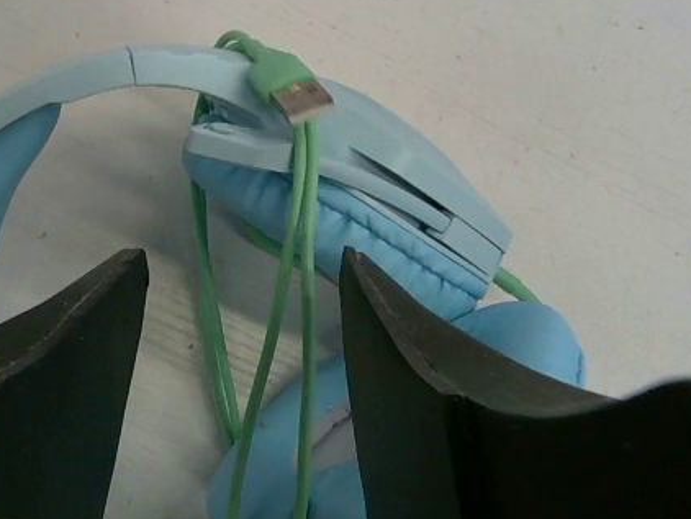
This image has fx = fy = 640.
does the headphones fall within 0.04 m of gripper tips
No.

